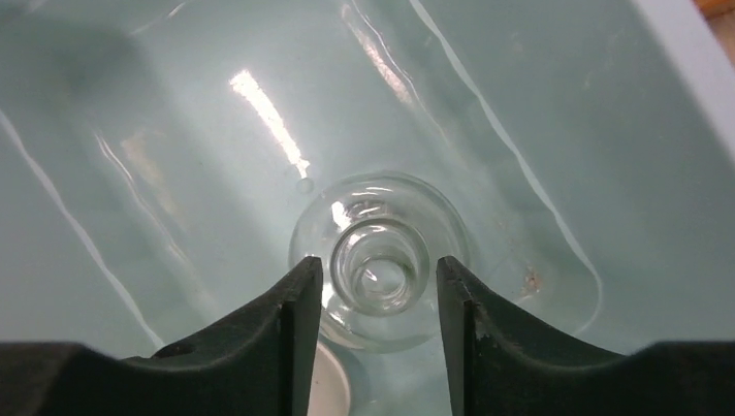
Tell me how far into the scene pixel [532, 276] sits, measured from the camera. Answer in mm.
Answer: 234 millimeters.
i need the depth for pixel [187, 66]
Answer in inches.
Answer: 9.2 inches.
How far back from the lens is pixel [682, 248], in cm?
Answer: 12.3 centimeters.
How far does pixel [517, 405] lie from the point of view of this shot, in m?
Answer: 0.061 meters.
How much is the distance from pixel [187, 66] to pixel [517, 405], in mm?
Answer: 231 millimeters.
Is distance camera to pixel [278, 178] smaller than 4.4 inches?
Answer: No.
